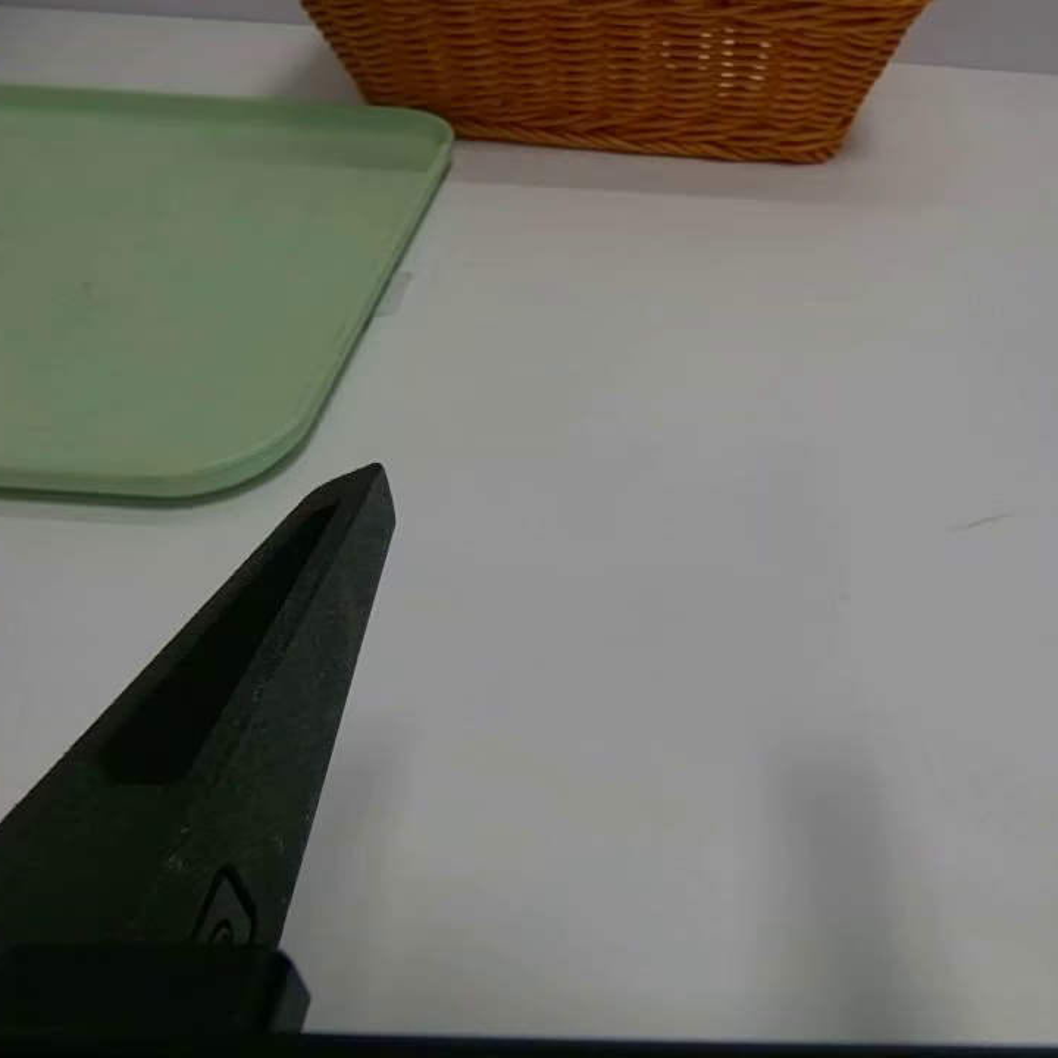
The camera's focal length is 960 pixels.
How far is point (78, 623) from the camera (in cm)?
22.7
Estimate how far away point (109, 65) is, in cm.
49.7
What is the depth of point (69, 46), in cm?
51.3
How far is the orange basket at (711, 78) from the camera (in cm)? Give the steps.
Actual size ≈ 23.3 cm
Opposite edges: (356, 81), (873, 81)
Apparent size = 873 − 356 = 517 px
Depth = focal length × actual size / apparent size = 960 × 23.3 / 517 = 43.3 cm
